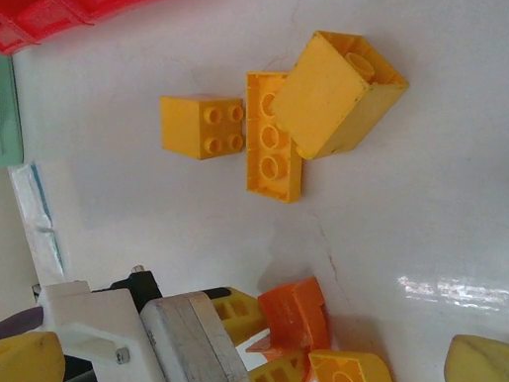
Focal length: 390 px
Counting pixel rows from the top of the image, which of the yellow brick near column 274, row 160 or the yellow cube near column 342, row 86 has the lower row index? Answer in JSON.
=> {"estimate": "the yellow cube"}
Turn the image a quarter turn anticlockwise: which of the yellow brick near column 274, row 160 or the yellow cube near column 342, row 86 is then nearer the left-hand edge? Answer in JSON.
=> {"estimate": "the yellow cube"}
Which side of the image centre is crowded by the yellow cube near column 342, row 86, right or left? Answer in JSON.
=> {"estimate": "right"}
